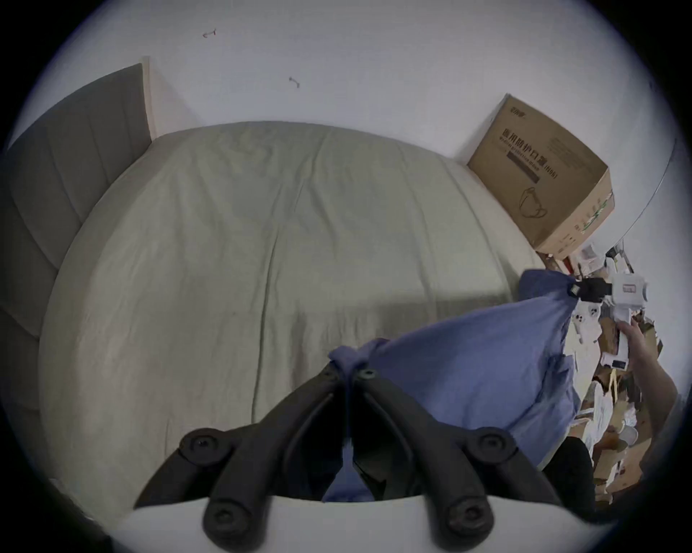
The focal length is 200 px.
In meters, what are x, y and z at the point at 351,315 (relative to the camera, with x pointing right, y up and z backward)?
(0.007, -0.049, -0.263)

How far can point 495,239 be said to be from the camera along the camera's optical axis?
0.491 m

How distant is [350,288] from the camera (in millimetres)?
285

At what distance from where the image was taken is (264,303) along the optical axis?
24.3 cm

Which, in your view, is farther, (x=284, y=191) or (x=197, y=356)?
(x=284, y=191)

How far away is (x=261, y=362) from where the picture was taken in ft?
0.672

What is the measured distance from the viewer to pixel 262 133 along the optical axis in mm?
515

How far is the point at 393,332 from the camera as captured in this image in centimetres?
26.3

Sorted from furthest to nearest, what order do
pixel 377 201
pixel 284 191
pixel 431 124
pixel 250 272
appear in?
pixel 431 124 > pixel 377 201 > pixel 284 191 > pixel 250 272

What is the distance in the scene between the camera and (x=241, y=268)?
260 millimetres

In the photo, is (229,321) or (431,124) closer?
(229,321)

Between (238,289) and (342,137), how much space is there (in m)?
0.628

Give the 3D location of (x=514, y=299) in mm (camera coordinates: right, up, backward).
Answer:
(390, -52, -371)

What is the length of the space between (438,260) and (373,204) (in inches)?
6.88

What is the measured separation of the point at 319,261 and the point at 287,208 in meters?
0.127

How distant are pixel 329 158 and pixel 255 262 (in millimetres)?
372

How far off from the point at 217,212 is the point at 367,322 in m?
0.311

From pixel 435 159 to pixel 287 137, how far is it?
0.598 meters

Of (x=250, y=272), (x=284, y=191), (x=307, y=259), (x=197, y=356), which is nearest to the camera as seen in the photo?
(x=197, y=356)

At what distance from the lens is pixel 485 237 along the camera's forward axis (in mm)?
473

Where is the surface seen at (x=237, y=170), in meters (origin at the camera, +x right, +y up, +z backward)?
(-0.245, 0.241, -0.380)

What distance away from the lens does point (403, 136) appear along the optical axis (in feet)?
2.449

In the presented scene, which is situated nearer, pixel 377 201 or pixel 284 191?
pixel 284 191
